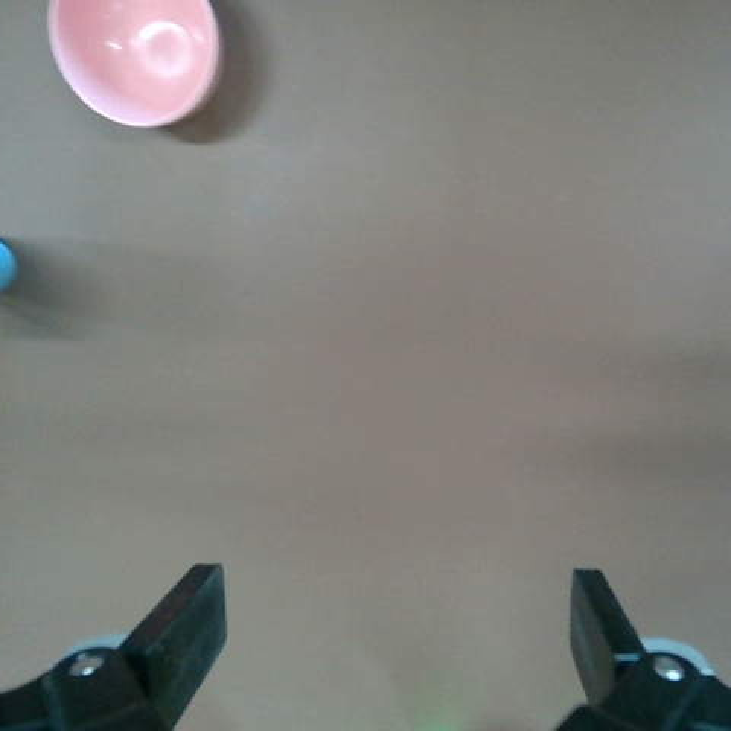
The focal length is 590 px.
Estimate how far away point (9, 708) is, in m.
0.100
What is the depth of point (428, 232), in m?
0.548
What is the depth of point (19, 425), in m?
0.624
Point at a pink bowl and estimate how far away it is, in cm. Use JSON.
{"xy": [134, 60], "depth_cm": 51.3}
